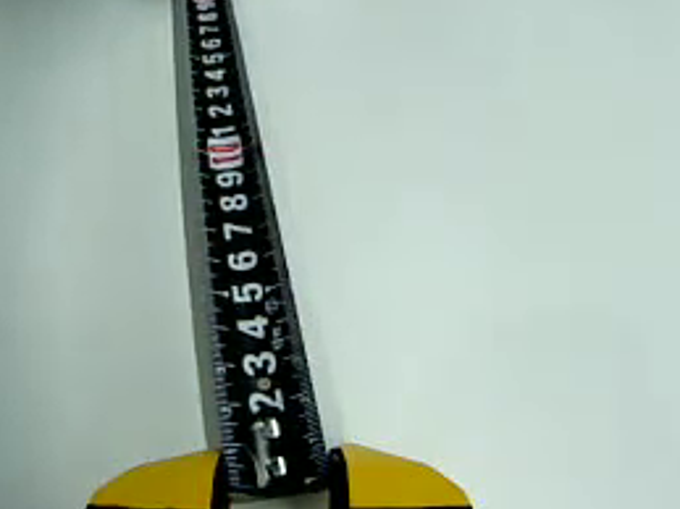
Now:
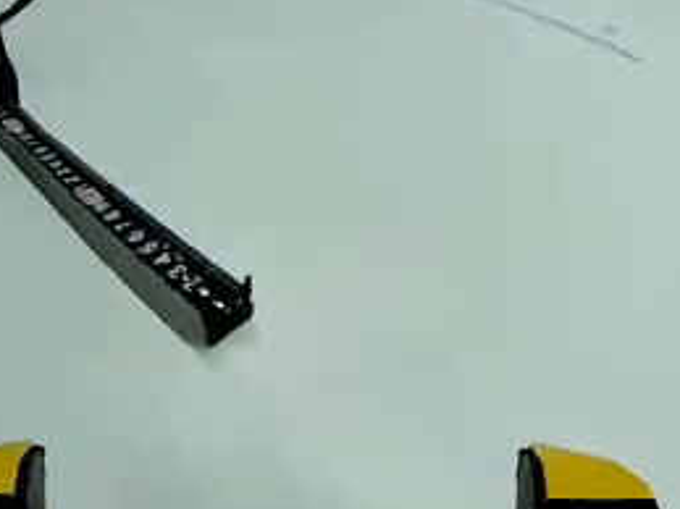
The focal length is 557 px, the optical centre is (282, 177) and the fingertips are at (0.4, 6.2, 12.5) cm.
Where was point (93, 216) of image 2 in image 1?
[203, 176]
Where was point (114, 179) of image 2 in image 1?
[267, 132]
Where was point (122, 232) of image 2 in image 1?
[225, 215]
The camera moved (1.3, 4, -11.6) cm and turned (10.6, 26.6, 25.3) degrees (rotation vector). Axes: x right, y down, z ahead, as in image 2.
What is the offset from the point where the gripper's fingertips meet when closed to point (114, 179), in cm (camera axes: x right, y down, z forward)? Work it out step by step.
In image 1: (267, 132)
Lens distortion: small
Without the rotation = (267, 132) rotated by (-10.6, -26.6, -25.3) degrees = (-5, 310)
Disparity in y = 310 - 179 = 131 px
Pixels from centre = 310 - 177 = 133 px
Depth = (focal length × move down - pixels from centre × move ahead) / disparity = (557 × 4 - 133 × (-11.6)) / 131 = (2228 - (-1542.8)) / 131 = 3770.8 / 131 = 28.8 cm
Right of the camera ≈ -9.0 cm
Down from the camera ≈ 0.1 cm
From the fingertips = (right, down, depth) - fingertips = (-9.0, 0.1, 28.8) - (0.4, 6.2, 12.5) = (-9.4, -6.1, 16.3) cm
Would closing now pinch that exact spot? no
